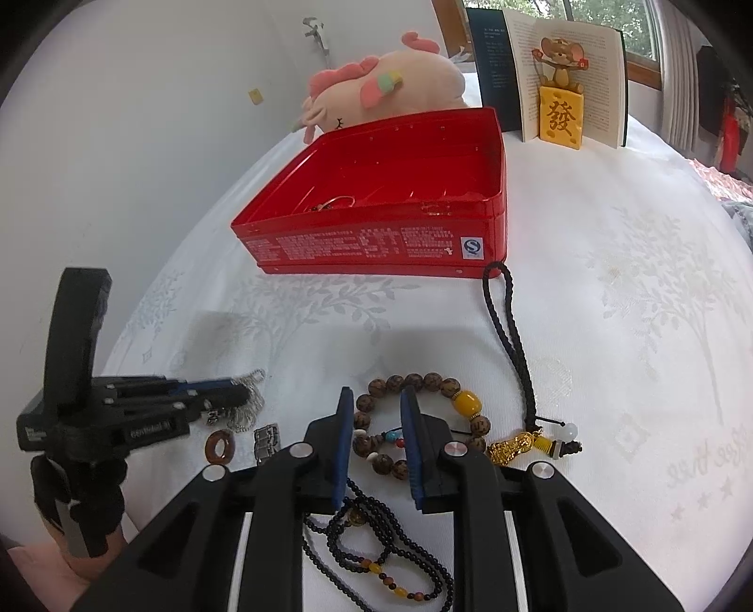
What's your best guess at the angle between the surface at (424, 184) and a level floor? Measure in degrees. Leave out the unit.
0
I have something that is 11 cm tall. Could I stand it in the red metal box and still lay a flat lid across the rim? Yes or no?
no
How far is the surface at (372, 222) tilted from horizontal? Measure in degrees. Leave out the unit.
89
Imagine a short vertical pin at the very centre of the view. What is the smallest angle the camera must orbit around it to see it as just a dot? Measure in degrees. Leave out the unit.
42
